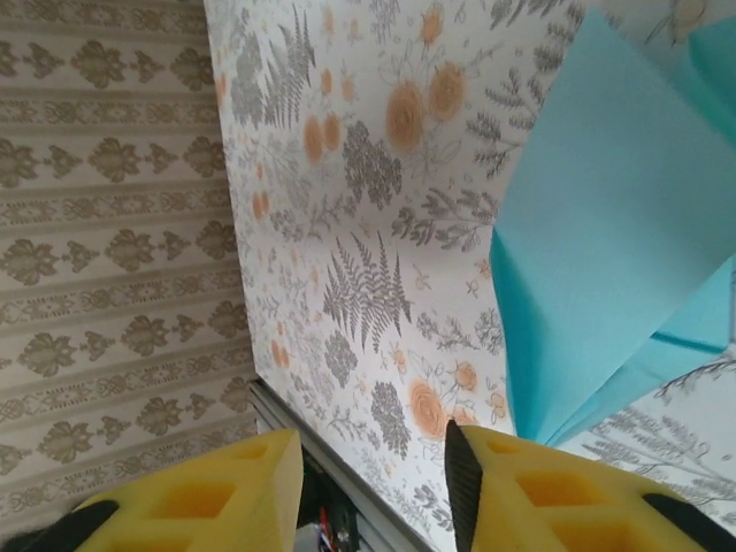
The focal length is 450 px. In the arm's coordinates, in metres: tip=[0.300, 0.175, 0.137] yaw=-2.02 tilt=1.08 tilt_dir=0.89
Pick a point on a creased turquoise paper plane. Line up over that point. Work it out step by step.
Creased turquoise paper plane: pixel (658, 311)
Where the gripper would land: (692, 334)
Error right in the image ≈ 0.002 m
Error up in the image ≈ 0.013 m
Image right, in the arm's axes = (cos(yaw), sin(yaw)) = (cos(-2.02), sin(-2.02)) = (-0.434, -0.901)
Image up, in the arm's axes = (-sin(yaw), cos(yaw)) = (0.901, -0.434)
Move = error right × image right + error up × image up = 0.002 × (-0.434, -0.901) + 0.013 × (0.901, -0.434) = (0.011, -0.007) m
Goal = tip + move = (0.300, 0.175) + (0.011, -0.007) = (0.311, 0.168) m
Length of the move = √(0.011² + (-0.007)²) = 0.013 m
Lined up before moving (within 0.02 m)? 0.013 < 0.02, so yes
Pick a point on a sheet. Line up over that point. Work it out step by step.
Sheet: pixel (380, 117)
Where the gripper would land: (692, 334)
Error right in the image ≈ -0.205 m
Error up in the image ≈ 0.090 m
Image right, in the arm's axes = (cos(yaw), sin(yaw)) = (cos(-2.02), sin(-2.02)) = (-0.434, -0.901)
Image up, in the arm's axes = (-sin(yaw), cos(yaw)) = (0.901, -0.434)
Move = error right × image right + error up × image up = -0.205 × (-0.434, -0.901) + 0.090 × (0.901, -0.434) = (0.170, 0.146) m
Goal = tip + move = (0.300, 0.175) + (0.170, 0.146) = (0.470, 0.321) m
Length of the move = √(0.170² + 0.146²) = 0.224 m
Lined up before moving (within 0.02 m)? 0.224 ≥ 0.02, so no
